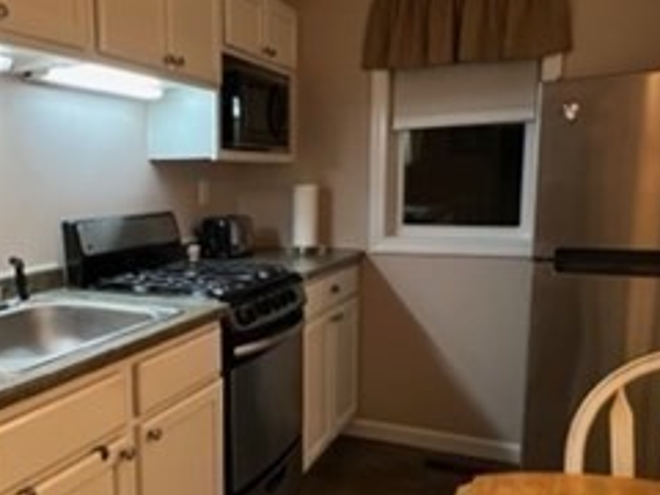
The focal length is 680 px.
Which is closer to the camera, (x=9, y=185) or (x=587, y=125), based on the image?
(x=9, y=185)

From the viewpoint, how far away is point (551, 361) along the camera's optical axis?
2.68 metres

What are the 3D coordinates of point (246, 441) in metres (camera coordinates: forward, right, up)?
(2.20, -0.29, -0.65)

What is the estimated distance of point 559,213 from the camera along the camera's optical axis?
260 centimetres

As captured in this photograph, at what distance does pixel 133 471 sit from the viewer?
164cm

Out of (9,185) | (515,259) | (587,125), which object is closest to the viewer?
(9,185)

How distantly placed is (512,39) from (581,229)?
90 cm

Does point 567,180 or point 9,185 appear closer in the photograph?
point 9,185

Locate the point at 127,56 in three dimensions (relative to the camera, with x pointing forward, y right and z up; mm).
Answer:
(2065, -643, 592)

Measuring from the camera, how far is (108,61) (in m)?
1.98

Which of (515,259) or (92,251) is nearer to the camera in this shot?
(92,251)

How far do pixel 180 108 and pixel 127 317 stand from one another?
1101 millimetres

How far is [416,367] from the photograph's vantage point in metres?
3.34

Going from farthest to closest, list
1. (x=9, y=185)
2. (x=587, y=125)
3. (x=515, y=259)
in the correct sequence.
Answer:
(x=515, y=259) > (x=587, y=125) > (x=9, y=185)

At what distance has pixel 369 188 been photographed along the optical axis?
11.0 ft

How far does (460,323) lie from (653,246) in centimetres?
98

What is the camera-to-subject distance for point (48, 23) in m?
1.72

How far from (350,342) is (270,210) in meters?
0.79

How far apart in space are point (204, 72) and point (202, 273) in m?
0.75

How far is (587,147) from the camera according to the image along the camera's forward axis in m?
2.54

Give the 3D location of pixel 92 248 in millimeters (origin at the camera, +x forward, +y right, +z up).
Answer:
(2363, -880, -7)

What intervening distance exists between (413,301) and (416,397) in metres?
0.47

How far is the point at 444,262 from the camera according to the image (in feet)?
10.7
